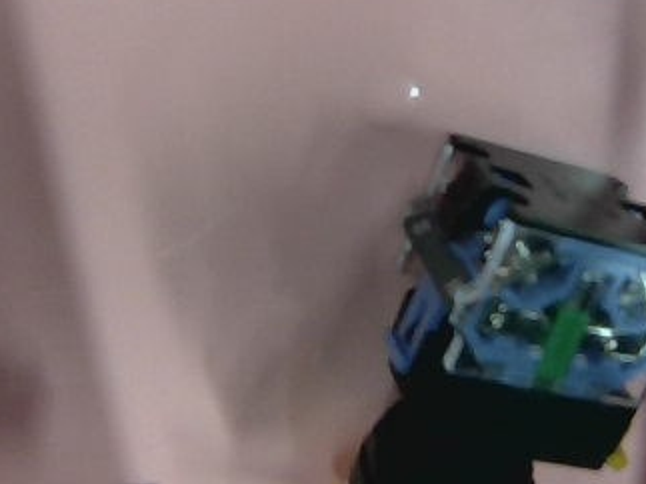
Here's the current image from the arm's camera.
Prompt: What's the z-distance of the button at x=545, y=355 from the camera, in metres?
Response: Around 0.129 metres.

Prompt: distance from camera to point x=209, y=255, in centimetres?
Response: Around 14.8 centimetres.

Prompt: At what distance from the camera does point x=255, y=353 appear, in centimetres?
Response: Around 15.9 centimetres.

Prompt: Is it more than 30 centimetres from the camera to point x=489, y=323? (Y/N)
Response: N.

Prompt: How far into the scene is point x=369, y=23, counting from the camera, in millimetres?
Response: Around 132 millimetres.

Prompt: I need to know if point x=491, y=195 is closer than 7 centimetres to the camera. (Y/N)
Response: N.

